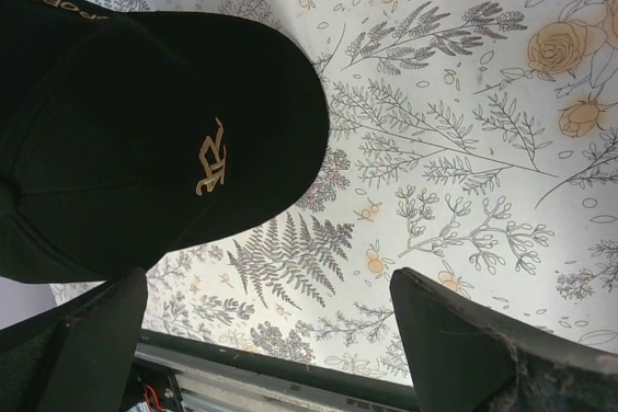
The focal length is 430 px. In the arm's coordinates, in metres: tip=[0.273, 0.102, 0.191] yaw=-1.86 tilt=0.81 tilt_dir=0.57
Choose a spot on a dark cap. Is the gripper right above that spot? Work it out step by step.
Dark cap: pixel (95, 141)
Going straight down, the gripper lands at: (446, 165)
Offset right in the image ≈ -0.105 m
Offset up in the image ≈ 0.033 m
Image right, in the arm's axes = (cos(yaw), sin(yaw)) = (cos(-1.86), sin(-1.86)) = (-0.285, -0.958)
Image up, in the arm's axes = (-sin(yaw), cos(yaw)) = (0.958, -0.285)
Move = offset right * image right + offset up * image up = -0.105 * (-0.285, -0.958) + 0.033 * (0.958, -0.285) = (0.062, 0.091) m
Goal = tip + move = (0.273, 0.102) + (0.062, 0.091) = (0.335, 0.193) m
Length of the move = sqrt(0.062^2 + 0.091^2) = 0.110 m
Lined up (within 0.02 m)? 0.110 >= 0.02, so no
